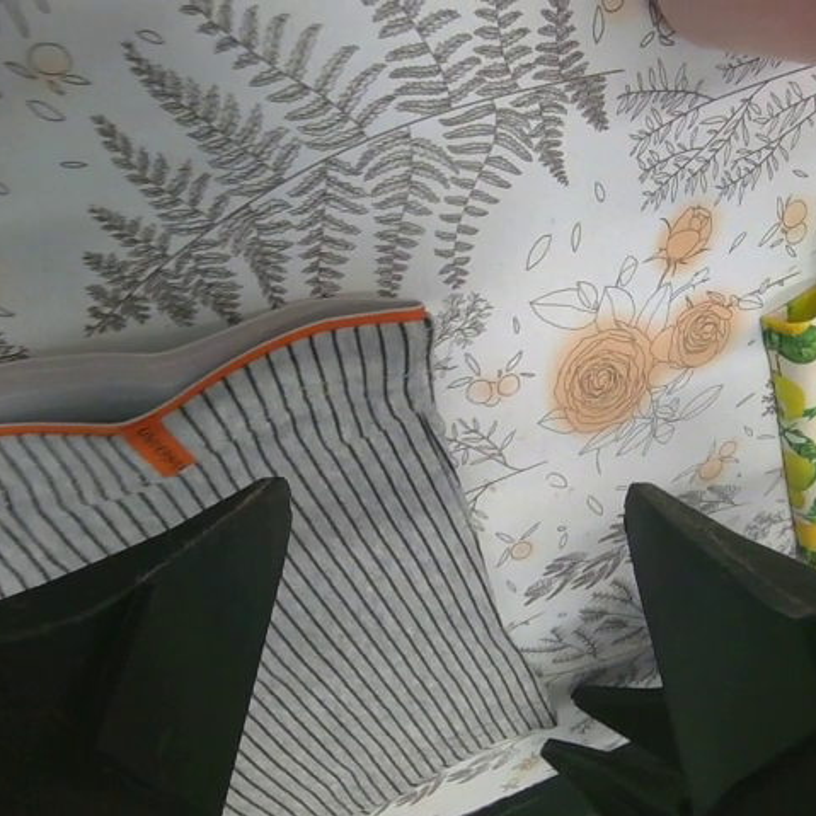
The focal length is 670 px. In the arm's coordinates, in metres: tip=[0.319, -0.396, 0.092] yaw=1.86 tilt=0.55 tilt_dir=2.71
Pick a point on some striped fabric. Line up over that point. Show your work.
Striped fabric: pixel (394, 677)
Where the gripper would land: (388, 397)
Gap right in the picture ≈ 0.001 m
Gap up in the picture ≈ -0.140 m
Picture right, in the arm's axes = (cos(yaw), sin(yaw)) = (cos(1.86), sin(1.86)) = (-0.285, 0.958)
Picture up, in the arm's axes = (-sin(yaw), cos(yaw)) = (-0.958, -0.285)
Move = gap right × picture right + gap up × picture up = 0.001 × (-0.285, 0.958) + (-0.140) × (-0.958, -0.285) = (0.134, 0.041) m
New position = tip + move = (0.319, -0.396) + (0.134, 0.041) = (0.453, -0.355) m
Length of the move = √(0.134² + 0.041²) = 0.140 m
Already lined up (within 0.02 m)? 0.140 ≥ 0.02, so no
